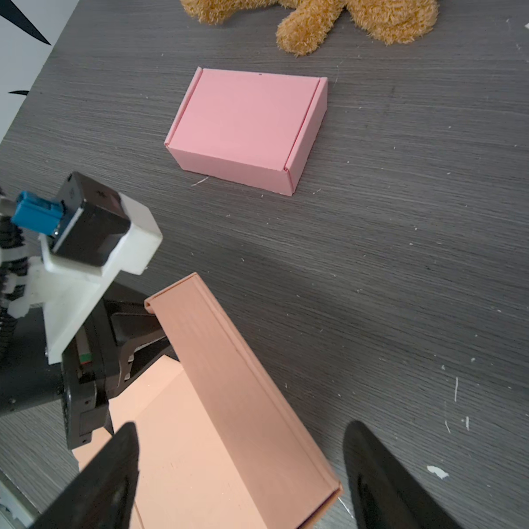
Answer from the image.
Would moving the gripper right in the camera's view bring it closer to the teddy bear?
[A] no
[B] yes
[B]
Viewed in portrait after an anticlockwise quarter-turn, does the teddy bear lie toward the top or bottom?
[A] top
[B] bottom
[A]
